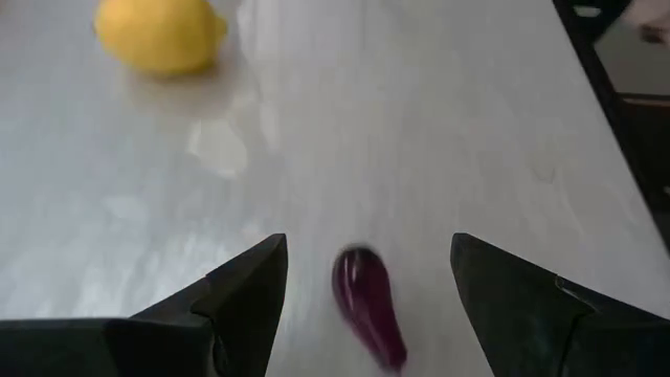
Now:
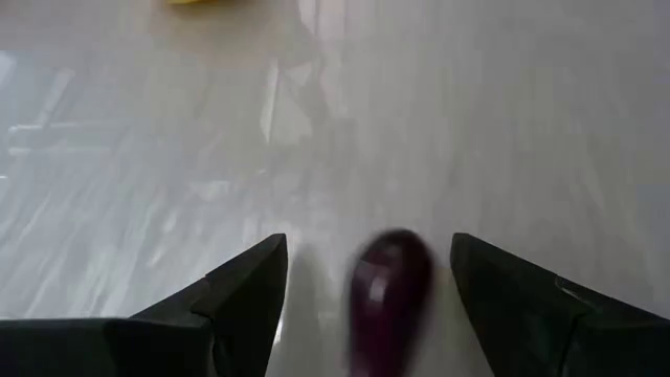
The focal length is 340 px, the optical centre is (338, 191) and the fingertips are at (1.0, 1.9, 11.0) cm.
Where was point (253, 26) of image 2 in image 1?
[214, 89]
